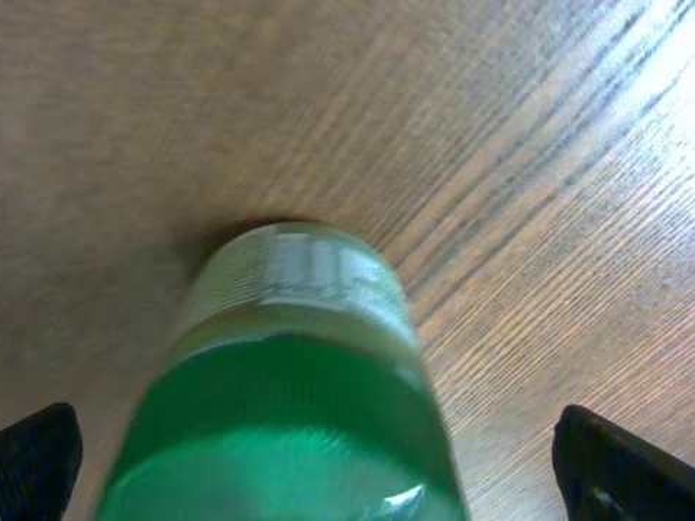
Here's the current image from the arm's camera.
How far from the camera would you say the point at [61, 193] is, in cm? Approx. 13.1 cm.
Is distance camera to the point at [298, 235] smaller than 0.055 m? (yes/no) No.
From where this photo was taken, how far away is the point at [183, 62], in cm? Approx. 11.9 cm.
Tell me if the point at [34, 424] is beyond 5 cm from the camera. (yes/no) Yes.
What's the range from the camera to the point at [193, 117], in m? Approx. 0.125 m.
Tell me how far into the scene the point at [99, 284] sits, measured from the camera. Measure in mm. Approx. 145 mm.
